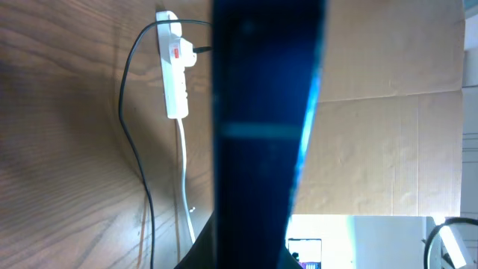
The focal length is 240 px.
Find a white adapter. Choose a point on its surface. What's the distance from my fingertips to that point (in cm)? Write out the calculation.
Where the fingertips would meet: pixel (238, 220), depth ≈ 9.5 cm
White adapter: pixel (178, 56), depth ≈ 46.1 cm
Forward = object depth - fingertip depth = 46.1 - 9.5 = 36.6 cm
Right of the fingertips ≈ -12.0 cm
Down from the fingertips ≈ -18.3 cm
Distance = √(forward² + right² + down²) = √(36.6² + (-12.0)² + (-18.3)²) = 42.6 cm
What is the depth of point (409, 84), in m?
0.77
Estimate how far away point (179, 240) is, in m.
0.07
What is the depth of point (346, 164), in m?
0.85
